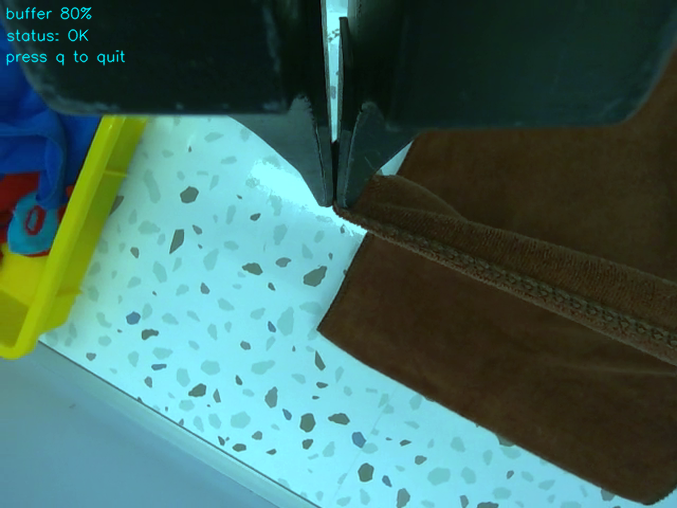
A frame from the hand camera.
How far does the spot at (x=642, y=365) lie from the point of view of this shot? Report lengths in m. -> 0.332 m
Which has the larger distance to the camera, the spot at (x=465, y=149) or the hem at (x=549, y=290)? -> the spot at (x=465, y=149)
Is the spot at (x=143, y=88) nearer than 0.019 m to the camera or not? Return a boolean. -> false
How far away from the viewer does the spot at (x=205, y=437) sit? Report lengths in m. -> 0.407 m
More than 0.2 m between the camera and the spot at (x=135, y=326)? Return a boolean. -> true
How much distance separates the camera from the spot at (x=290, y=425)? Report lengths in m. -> 0.393 m
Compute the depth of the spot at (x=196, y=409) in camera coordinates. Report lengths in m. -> 0.406 m
